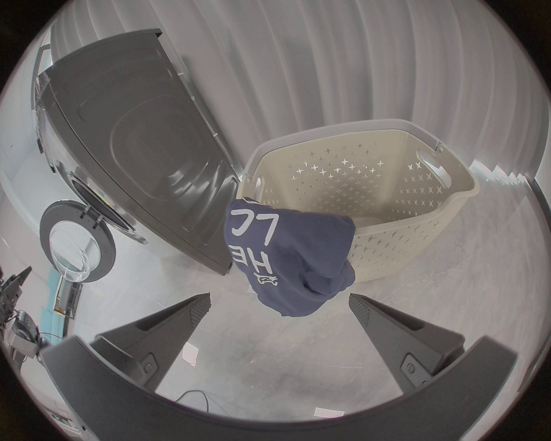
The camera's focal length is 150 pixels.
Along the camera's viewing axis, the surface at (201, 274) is 60cm out.
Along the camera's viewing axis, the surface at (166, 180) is 32cm out.
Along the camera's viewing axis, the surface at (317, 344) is 33cm out.
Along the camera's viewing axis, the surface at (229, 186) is 57cm out.
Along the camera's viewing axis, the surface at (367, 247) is 22cm out.
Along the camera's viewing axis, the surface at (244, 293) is 49cm out.
